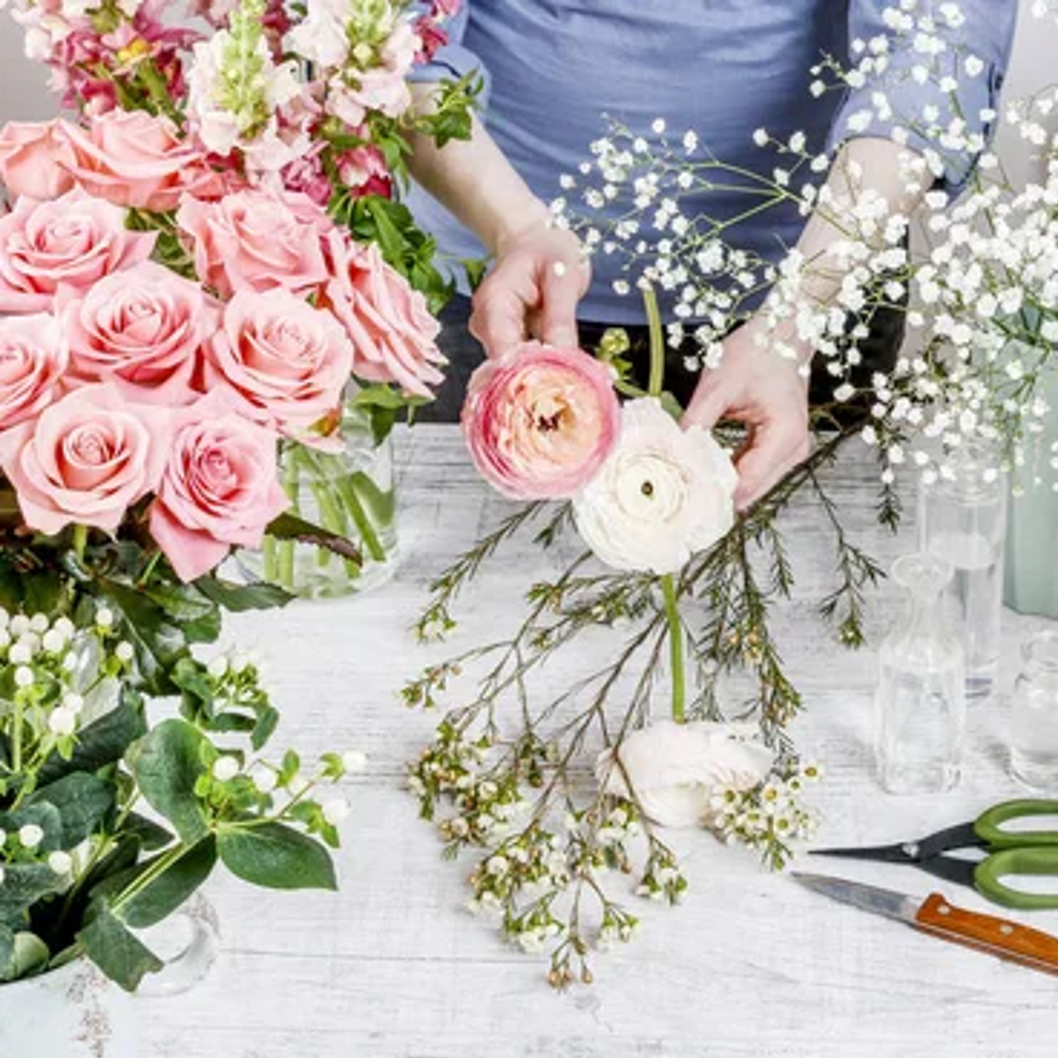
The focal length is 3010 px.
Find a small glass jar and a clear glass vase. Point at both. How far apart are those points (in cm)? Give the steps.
Small glass jar: pixel (1047, 714), depth ≈ 169.8 cm
Clear glass vase: pixel (340, 513), depth ≈ 182.8 cm
Difference across the image ≈ 43.8 cm
Depth difference = 182.8 - 169.8 = 13.0 cm
Total distance = √(difference across the image² + depth difference²) = √(43.8² + 13.0²) = 45.7 cm
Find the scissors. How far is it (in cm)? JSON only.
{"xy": [1022, 855], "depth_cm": 162.6}
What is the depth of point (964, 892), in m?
1.628
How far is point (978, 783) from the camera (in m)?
1.708
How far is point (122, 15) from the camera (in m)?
1.562
